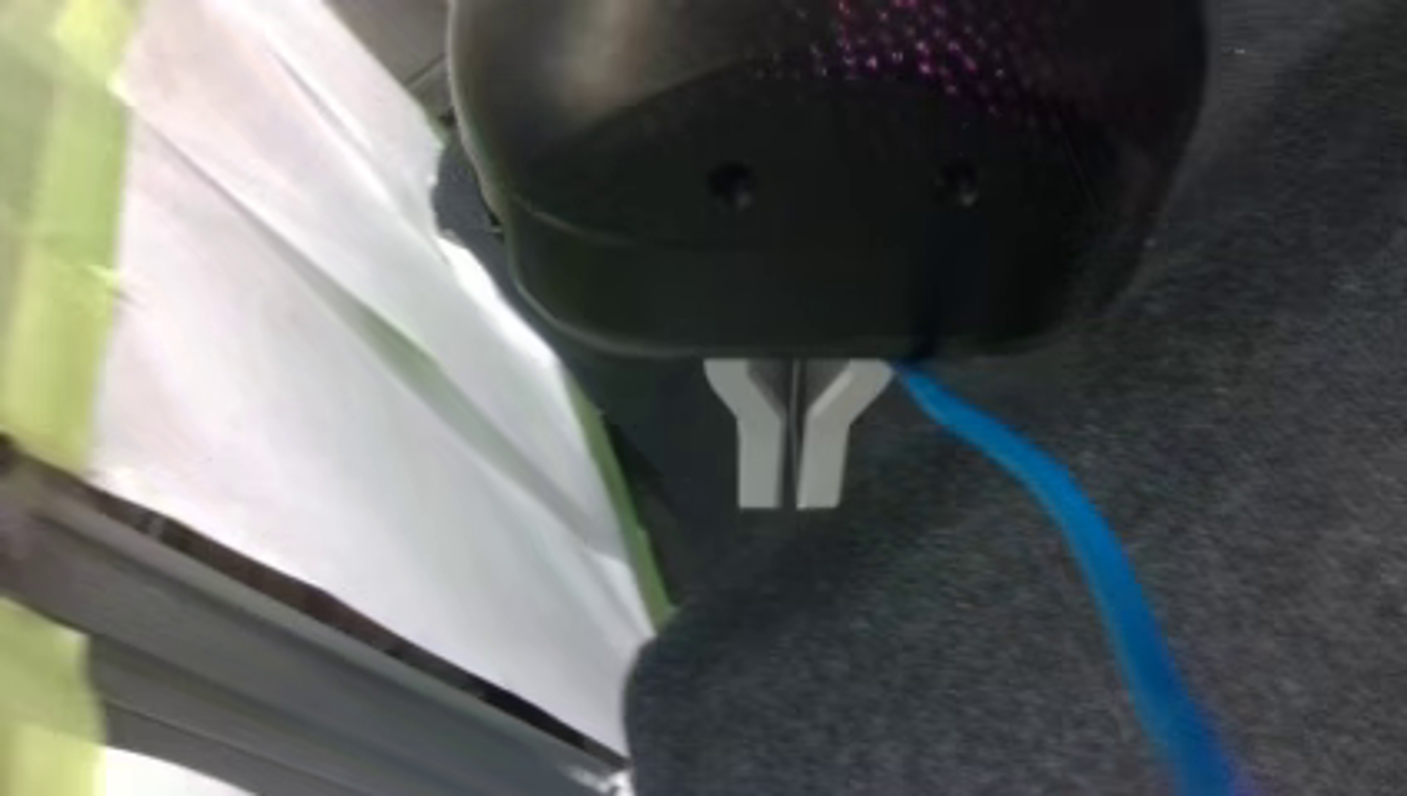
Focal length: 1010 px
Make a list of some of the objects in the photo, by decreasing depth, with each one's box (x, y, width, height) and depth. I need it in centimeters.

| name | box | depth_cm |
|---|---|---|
| white sheet | [93, 0, 557, 750] | 41.3 |
| gray metal rail | [0, 494, 614, 302] | 27.7 |

